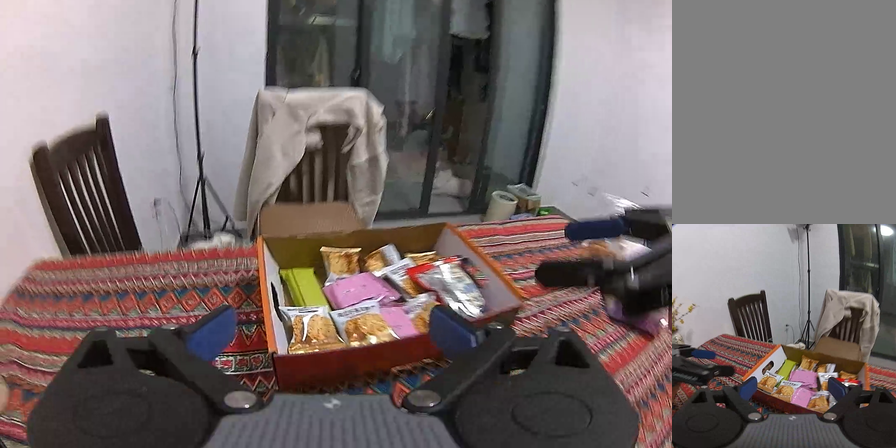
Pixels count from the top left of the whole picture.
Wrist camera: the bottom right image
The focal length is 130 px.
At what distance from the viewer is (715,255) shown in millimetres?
647

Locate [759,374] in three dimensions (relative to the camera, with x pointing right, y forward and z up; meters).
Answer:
(-0.078, 0.389, -0.119)

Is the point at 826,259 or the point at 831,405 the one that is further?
the point at 826,259

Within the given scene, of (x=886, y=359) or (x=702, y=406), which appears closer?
(x=702, y=406)

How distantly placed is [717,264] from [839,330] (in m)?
1.140

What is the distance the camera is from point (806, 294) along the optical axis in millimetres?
1651

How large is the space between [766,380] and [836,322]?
2.919ft

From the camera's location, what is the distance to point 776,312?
1387mm

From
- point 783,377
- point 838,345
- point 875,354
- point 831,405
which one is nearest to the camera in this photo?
point 831,405

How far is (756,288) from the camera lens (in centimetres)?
105.8

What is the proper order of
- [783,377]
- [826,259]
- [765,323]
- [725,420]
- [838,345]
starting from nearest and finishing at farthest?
[725,420] → [783,377] → [838,345] → [765,323] → [826,259]

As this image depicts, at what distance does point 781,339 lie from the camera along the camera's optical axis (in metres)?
1.617

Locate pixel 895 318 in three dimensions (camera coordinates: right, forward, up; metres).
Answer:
(1.595, 1.333, 0.304)

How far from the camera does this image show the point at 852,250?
4.329ft

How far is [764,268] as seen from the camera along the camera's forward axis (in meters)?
1.079

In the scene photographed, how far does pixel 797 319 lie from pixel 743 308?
98.8 cm

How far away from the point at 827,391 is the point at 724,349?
0.548 meters

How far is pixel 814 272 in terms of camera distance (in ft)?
4.947

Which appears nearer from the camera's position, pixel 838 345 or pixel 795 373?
pixel 795 373

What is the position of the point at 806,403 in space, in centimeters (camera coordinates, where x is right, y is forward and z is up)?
(6.0, 30.2, -17.9)

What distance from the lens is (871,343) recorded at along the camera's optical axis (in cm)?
93.4

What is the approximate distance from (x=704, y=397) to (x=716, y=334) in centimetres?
84.7

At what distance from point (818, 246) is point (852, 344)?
4.331 feet
